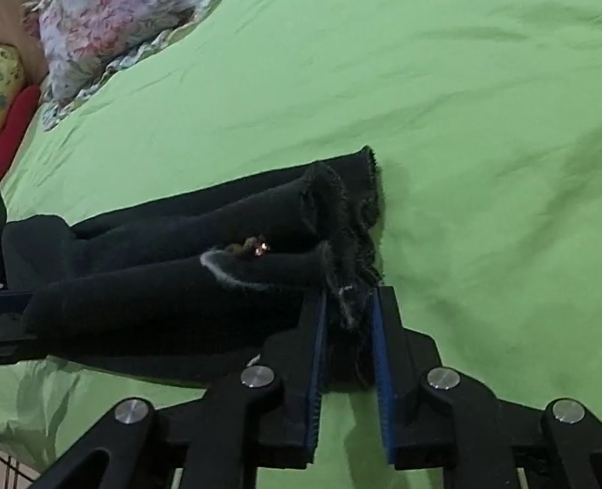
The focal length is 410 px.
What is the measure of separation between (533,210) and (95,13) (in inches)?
26.19

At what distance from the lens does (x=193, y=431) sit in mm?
76

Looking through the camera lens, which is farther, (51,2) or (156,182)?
(51,2)

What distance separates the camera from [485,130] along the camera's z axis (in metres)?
0.165

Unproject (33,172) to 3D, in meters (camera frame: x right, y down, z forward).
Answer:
(-0.454, -0.102, 0.578)

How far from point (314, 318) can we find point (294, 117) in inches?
6.81

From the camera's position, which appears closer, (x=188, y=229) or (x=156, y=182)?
(x=188, y=229)

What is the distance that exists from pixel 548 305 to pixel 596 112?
8.8 centimetres

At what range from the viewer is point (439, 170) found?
16.9 cm

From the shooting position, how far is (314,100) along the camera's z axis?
0.820 feet

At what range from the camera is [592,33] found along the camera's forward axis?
0.495 ft

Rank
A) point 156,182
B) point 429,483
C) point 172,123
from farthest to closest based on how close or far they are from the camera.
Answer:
point 172,123, point 156,182, point 429,483

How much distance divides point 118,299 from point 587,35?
27.8cm

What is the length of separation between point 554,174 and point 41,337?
297 millimetres

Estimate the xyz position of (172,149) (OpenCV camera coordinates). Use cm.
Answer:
(-11.0, -7.7, 33.0)

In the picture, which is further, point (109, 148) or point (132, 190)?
point (109, 148)

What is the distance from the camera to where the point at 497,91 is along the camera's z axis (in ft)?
0.560

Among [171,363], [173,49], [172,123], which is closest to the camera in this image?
[171,363]

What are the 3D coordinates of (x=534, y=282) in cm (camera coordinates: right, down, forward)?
(7.9, 1.5, 12.5)

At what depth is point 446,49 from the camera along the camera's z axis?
0.205 meters

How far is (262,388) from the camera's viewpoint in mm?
81

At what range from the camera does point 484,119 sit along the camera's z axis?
6.60 inches

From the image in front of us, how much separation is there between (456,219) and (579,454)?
112 mm
